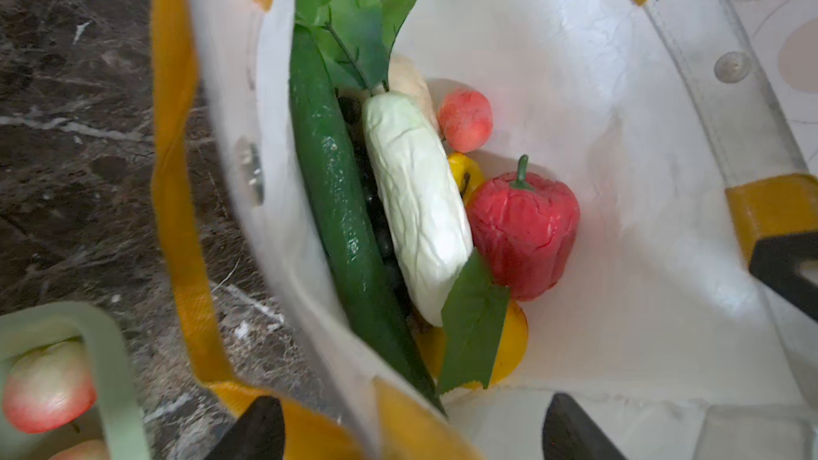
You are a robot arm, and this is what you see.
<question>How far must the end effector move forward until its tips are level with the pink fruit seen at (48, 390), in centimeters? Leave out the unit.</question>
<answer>5.7</answer>
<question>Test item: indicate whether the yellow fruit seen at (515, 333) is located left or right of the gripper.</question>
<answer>right</answer>
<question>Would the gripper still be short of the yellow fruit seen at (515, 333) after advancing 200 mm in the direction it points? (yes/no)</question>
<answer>No</answer>
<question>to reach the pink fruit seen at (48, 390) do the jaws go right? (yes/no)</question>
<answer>No</answer>
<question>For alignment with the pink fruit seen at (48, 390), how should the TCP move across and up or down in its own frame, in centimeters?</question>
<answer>15.4 to the left, then 5.8 down</answer>
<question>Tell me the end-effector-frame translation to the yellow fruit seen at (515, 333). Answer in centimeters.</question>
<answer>7.0 to the right, then 9.9 down, then 12.6 forward</answer>
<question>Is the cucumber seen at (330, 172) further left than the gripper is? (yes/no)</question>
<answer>Yes</answer>
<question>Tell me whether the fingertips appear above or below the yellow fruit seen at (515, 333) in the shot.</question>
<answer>Below</answer>
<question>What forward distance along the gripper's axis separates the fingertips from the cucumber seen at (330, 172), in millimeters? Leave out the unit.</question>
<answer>130</answer>
